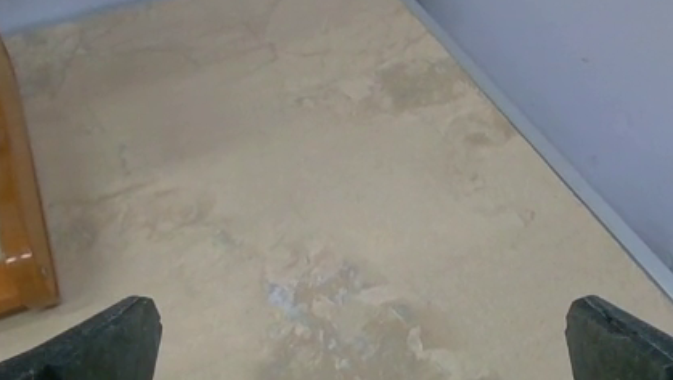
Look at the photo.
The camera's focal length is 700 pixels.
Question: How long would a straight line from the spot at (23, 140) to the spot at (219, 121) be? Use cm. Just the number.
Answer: 9.7

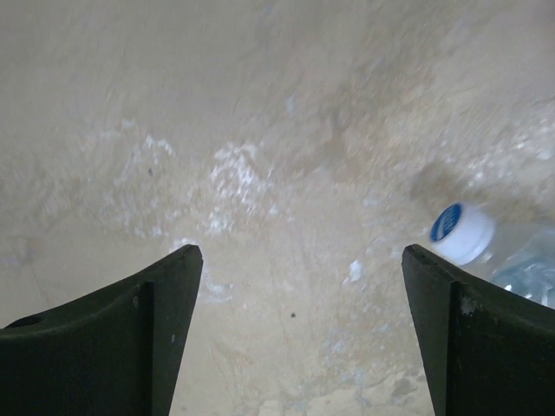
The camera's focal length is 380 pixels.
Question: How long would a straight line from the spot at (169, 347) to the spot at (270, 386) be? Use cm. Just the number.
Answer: 22.9

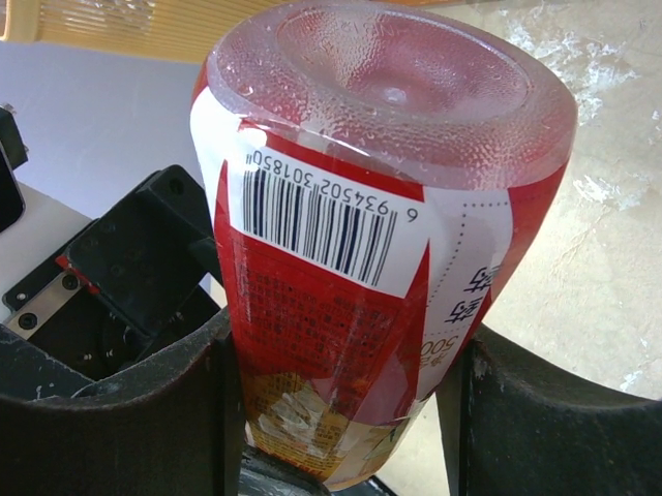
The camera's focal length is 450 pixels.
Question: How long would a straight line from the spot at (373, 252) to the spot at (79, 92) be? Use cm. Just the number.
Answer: 73.1

